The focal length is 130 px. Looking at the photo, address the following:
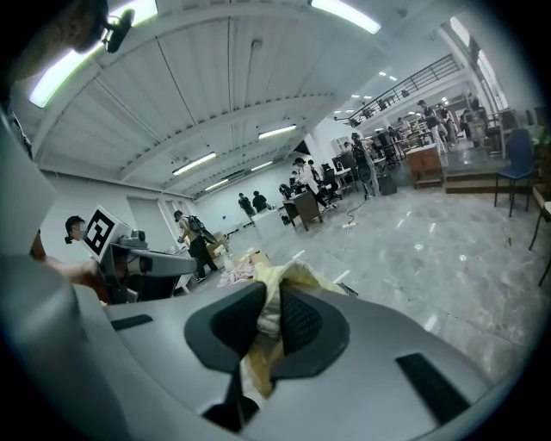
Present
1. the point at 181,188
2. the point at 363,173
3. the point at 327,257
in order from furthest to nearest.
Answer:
the point at 181,188
the point at 363,173
the point at 327,257

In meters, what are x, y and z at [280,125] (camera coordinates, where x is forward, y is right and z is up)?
(3.488, 0.208, 2.793)

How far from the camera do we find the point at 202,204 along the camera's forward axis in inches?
182.37

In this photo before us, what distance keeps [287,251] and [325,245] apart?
2.219ft

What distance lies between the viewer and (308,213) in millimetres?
2658

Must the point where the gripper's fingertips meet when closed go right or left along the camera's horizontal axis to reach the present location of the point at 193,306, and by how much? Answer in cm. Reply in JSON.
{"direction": "left", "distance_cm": 3.5}

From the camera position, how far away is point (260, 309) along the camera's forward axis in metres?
0.092

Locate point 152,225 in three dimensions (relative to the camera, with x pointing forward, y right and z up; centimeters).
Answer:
(289.1, -337.2, -22.1)

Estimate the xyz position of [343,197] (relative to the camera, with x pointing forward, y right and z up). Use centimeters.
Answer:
(373.7, 215.2, 60.9)

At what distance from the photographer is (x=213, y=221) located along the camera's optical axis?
472.6 centimetres

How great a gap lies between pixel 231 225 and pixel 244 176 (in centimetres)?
190.4

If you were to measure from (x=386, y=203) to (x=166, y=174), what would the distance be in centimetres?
540.4

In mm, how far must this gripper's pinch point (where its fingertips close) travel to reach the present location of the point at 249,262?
1332

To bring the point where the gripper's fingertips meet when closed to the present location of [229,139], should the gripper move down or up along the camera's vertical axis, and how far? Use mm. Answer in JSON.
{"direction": "up", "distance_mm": 2183}

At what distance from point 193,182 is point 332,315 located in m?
5.358

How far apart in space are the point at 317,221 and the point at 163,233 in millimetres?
4296

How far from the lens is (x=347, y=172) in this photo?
3680 mm

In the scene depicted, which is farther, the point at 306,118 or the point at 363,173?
the point at 306,118

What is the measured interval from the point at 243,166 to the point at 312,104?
120.74 inches

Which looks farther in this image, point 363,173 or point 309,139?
point 309,139

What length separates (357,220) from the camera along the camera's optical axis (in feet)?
6.722

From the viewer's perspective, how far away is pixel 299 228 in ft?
10.175

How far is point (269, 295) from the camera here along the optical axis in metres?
0.093

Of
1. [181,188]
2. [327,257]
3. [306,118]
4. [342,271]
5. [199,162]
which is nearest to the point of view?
[342,271]

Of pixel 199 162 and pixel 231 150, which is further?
pixel 231 150

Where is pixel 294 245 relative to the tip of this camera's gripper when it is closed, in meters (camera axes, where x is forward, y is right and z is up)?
(2.304, 0.395, -0.468)

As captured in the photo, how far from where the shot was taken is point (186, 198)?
4679 mm
